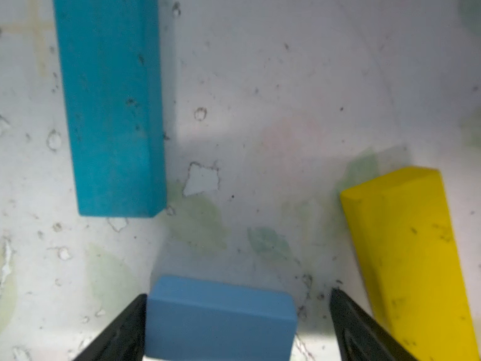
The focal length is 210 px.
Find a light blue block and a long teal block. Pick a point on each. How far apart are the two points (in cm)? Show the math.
Light blue block: at (217, 320), depth ≈ 8.2 cm
Long teal block: at (114, 100), depth ≈ 6.8 cm
Offset in the image plane ≈ 8.2 cm
Depth offset = 8.2 − 6.8 = 1.4 cm
Distance = √(offset in the image plane² + depth offset²) = √(8.2² + 1.4²) = 8.3 cm
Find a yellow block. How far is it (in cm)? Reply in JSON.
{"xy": [408, 262], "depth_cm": 7.5}
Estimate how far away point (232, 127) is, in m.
0.082
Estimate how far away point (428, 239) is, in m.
0.074
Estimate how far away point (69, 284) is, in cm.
9.9
